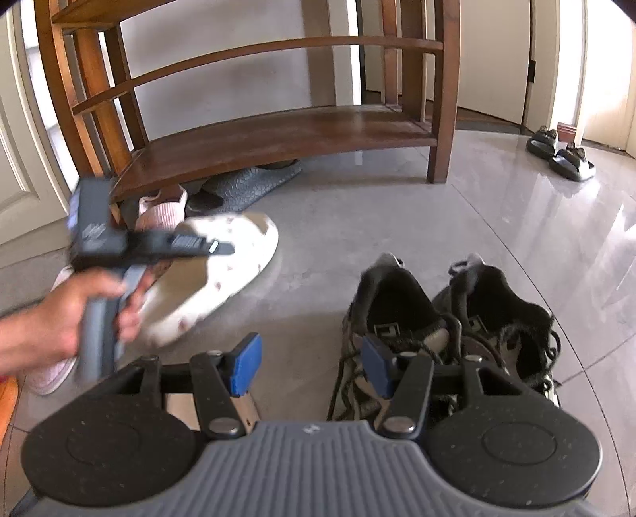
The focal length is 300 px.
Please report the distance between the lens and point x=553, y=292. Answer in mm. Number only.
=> 317
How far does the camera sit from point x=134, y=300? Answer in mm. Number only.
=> 214
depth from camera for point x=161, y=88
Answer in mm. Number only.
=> 627
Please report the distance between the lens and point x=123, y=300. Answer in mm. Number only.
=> 211
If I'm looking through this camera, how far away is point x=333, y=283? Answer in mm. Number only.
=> 369
